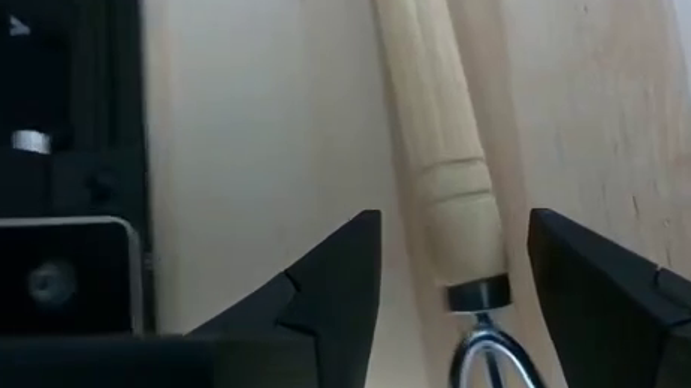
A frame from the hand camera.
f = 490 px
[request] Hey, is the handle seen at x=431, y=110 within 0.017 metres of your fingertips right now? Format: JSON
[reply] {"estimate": false}
